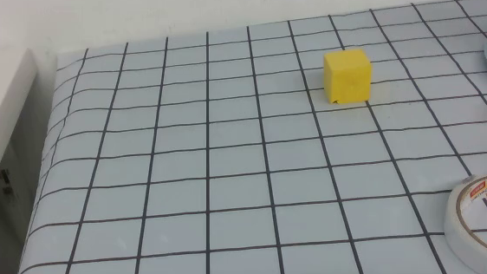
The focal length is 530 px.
**Question:** If the robot picked up the yellow cube at [346, 75] and carried it over to the tape roll, would it move up or down in the image?
**Answer:** down

**Question:** Is the yellow cube at [346, 75] on the right-hand or left-hand side of the tape roll in this picture?
**Answer:** left

**Question:** Is the yellow cube at [346, 75] more than 79 mm wide from edge to edge?
**Answer:** no

